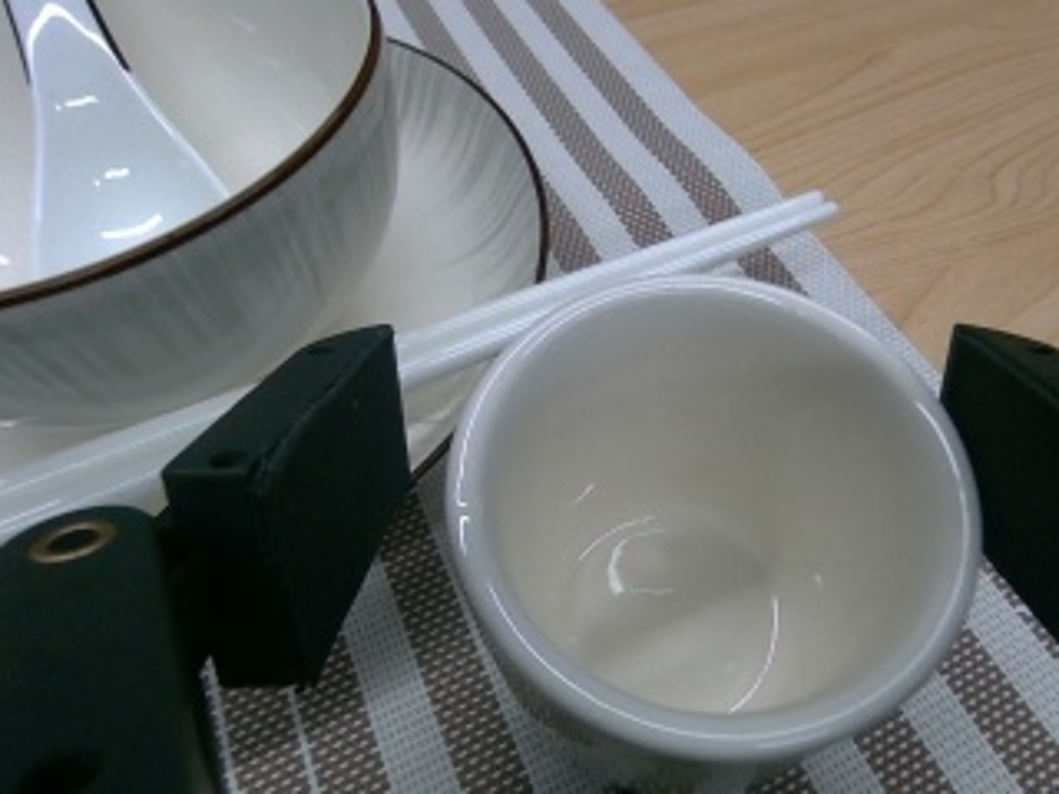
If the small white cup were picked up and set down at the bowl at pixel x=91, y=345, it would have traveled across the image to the left.
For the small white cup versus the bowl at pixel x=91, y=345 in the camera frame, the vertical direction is down.
